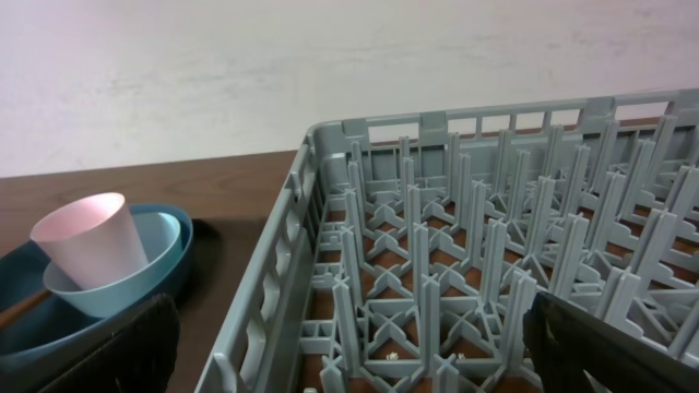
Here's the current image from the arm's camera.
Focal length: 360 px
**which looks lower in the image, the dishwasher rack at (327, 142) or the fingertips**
The fingertips.

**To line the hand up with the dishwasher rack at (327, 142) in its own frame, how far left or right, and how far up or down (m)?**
0.026 m left, then 0.052 m down.

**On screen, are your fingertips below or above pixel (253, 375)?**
Above.

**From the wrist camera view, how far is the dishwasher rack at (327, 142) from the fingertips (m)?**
0.362 m.

